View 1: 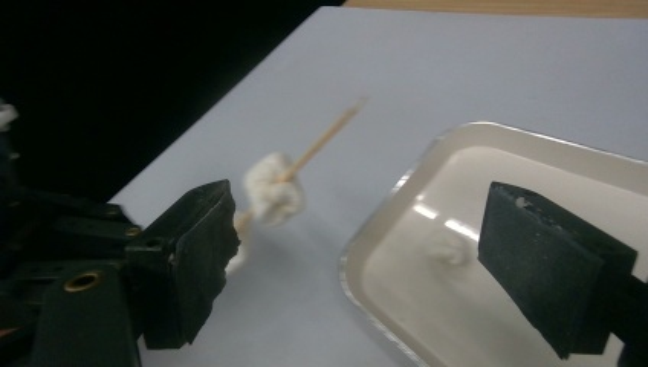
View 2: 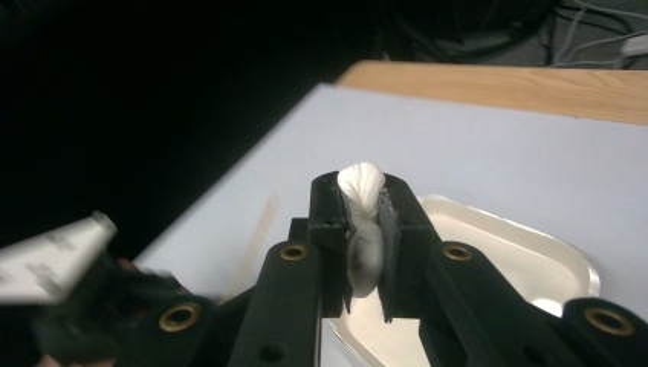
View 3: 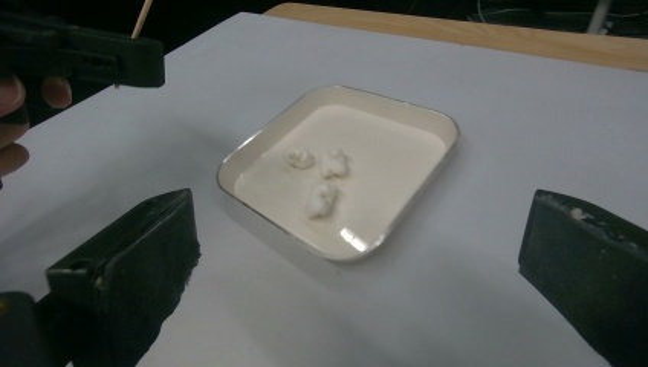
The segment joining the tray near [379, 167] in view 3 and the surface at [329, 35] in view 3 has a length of 10.3 inches.
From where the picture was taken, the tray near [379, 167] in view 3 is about 10.1 inches away.
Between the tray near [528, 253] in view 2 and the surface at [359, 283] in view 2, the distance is 8.6 inches.
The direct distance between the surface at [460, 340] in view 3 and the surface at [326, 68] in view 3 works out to 12.3 inches.
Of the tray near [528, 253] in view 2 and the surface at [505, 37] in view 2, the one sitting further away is the surface at [505, 37] in view 2.
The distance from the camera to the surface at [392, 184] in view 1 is 10.1 inches.
